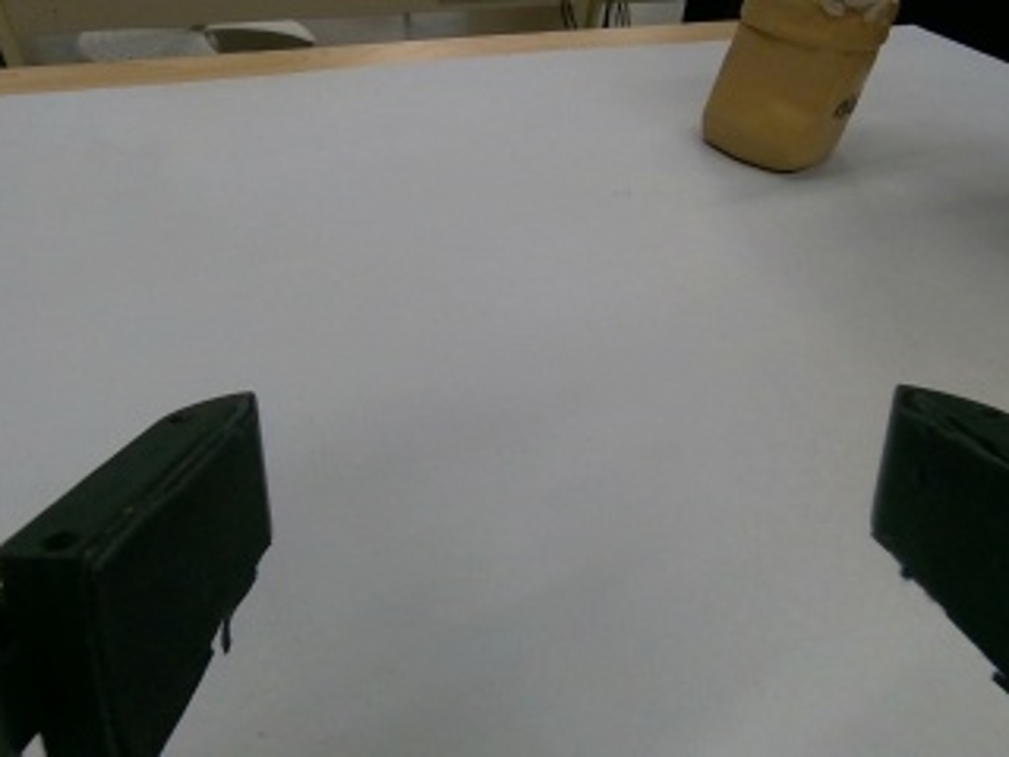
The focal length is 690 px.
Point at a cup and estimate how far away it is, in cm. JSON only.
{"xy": [793, 86], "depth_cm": 32.1}
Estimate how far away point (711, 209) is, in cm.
31.1
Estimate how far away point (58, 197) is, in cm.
26.9
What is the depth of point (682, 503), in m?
0.189
